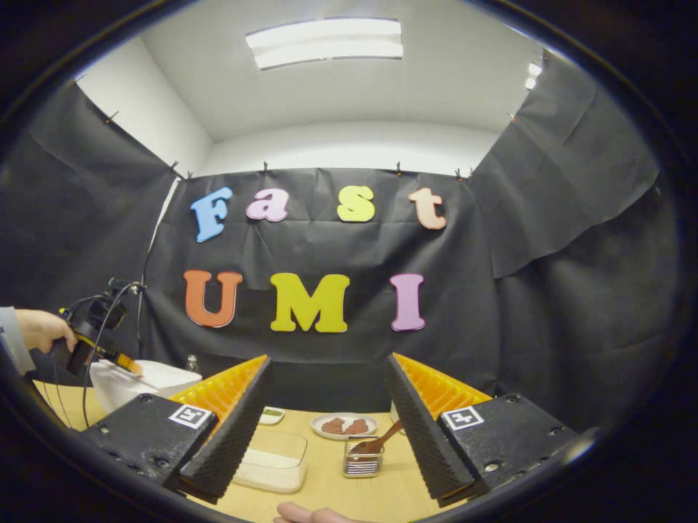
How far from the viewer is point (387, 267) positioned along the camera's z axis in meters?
1.13

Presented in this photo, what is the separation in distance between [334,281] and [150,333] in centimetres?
99.6

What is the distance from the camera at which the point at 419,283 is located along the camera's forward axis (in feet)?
3.58

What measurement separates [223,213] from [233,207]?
0.07 meters

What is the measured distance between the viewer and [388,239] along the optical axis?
116.6 centimetres

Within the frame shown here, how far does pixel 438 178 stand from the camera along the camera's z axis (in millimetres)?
1361

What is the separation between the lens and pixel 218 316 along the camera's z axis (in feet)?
3.10

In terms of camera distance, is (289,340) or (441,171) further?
(441,171)

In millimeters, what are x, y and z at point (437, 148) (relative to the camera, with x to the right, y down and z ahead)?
(913, -1278, 1966)

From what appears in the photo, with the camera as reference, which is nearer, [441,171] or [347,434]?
[347,434]

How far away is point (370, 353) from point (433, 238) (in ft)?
2.39

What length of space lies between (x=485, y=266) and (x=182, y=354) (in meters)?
1.58

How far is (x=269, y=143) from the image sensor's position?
2.03m

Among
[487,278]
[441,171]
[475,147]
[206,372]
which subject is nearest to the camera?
[206,372]

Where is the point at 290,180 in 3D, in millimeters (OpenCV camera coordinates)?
(-333, -541, 1265)

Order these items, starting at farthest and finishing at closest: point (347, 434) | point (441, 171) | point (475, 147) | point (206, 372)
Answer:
point (475, 147) → point (441, 171) → point (206, 372) → point (347, 434)

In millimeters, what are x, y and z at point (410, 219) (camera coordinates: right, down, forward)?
(333, -253, 1212)

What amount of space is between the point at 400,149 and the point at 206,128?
88.41 inches

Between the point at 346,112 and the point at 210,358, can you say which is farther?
the point at 346,112

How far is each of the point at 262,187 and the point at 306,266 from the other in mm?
594

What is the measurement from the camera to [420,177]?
1.36m

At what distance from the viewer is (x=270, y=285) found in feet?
3.45

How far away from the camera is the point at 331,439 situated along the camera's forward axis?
0.48 m
